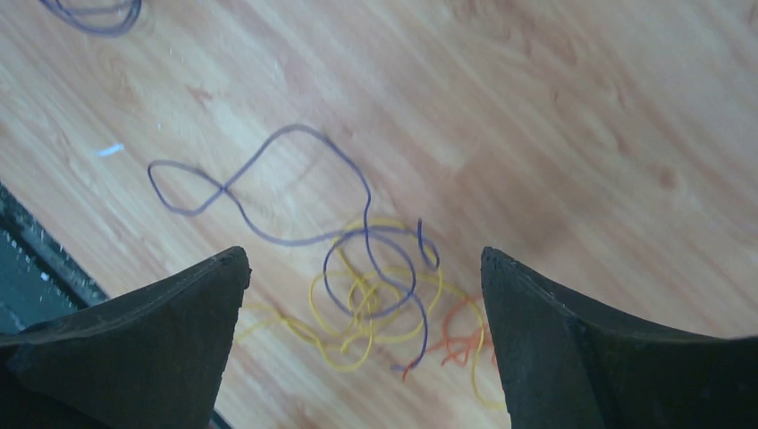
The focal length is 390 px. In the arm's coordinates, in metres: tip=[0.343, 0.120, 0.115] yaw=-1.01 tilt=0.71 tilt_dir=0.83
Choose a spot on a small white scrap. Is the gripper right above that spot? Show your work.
Small white scrap: at (117, 147)
Going straight down, the gripper lands at: (403, 209)
Error right in the image ≈ -0.226 m
Error up in the image ≈ 0.040 m
Image right, in the arm's axes = (cos(yaw), sin(yaw)) = (cos(-1.01), sin(-1.01)) = (0.532, -0.847)
Image up, in the arm's axes = (-sin(yaw), cos(yaw)) = (0.847, 0.532)
Move = error right * image right + error up * image up = -0.226 * (0.532, -0.847) + 0.040 * (0.847, 0.532) = (-0.086, 0.213) m
Target = tip + move = (0.343, 0.120) + (-0.086, 0.213) = (0.257, 0.333) m
Distance to move = sqrt((-0.086)^2 + 0.213^2) = 0.230 m
Lined up (within 0.02 m)? 0.230 >= 0.02, so no
